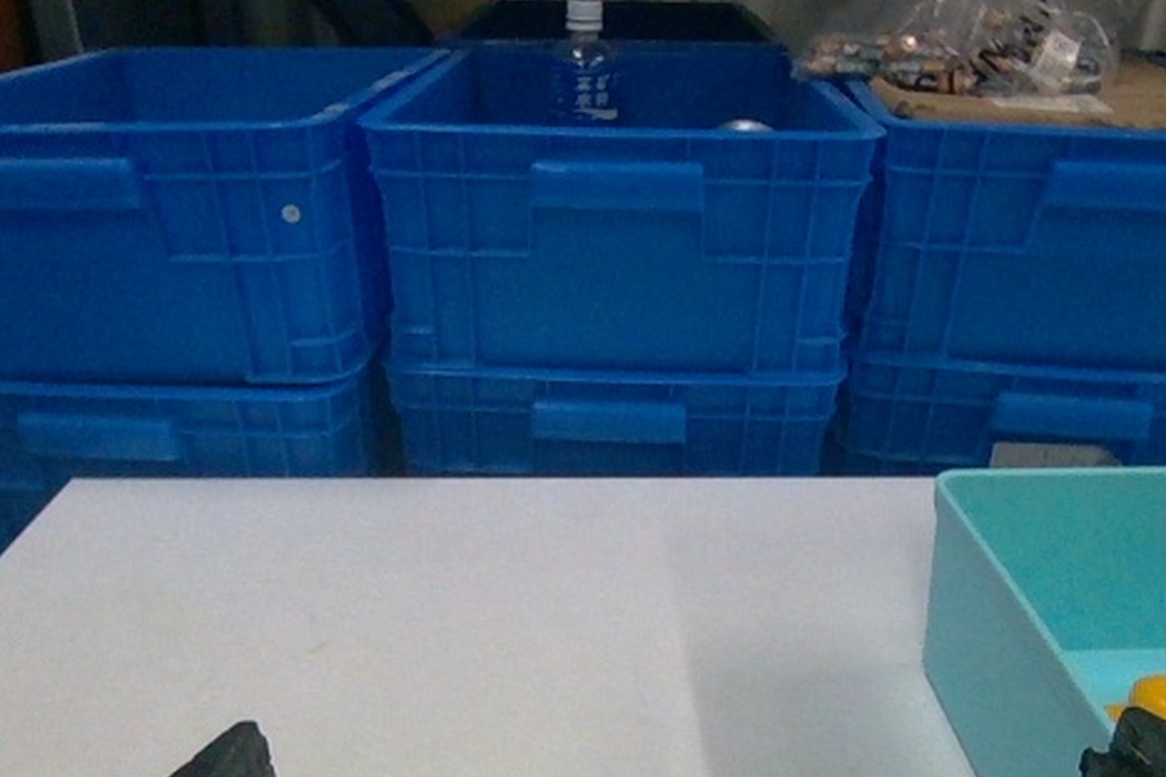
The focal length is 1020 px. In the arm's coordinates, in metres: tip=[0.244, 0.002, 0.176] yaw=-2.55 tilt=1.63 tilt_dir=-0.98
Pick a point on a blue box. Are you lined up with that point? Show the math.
Blue box: at (1005, 636)
Going straight down, the gripper lands: below the picture
Offset right in the picture ≈ 0.141 m
Offset up in the picture ≈ 0.238 m
Picture right, in the arm's axes = (cos(yaw), sin(yaw)) = (cos(-2.55), sin(-2.55)) = (-0.830, -0.558)
Picture up, in the arm's axes = (-sin(yaw), cos(yaw)) = (0.558, -0.830)
Move = offset right · picture right + offset up · picture up = 0.141 · (-0.830, -0.558) + 0.238 · (0.558, -0.830) = (0.016, -0.276) m
New position = tip + move = (0.244, 0.002) + (0.016, -0.276) = (0.260, -0.274) m
Distance to move = √(0.016² + (-0.276)²) = 0.276 m
Lined up (within 0.02 m)? 0.276 ≥ 0.02, so no
